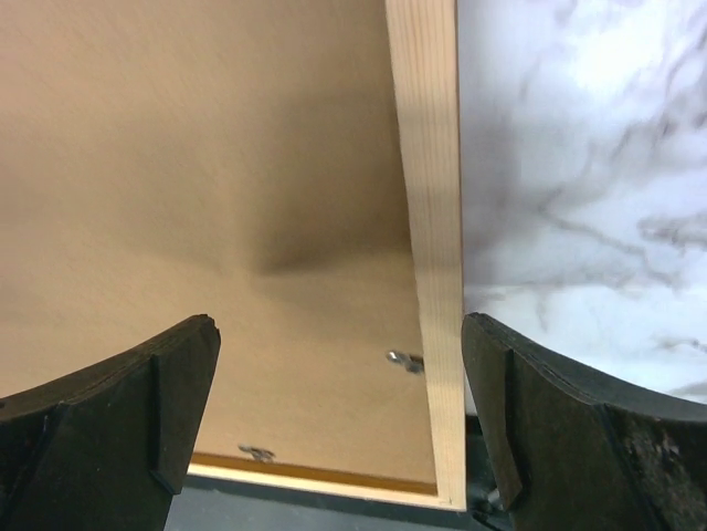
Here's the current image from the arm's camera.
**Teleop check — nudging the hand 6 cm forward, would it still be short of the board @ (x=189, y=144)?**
no

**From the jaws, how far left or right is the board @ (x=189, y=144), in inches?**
1.9 in to the left

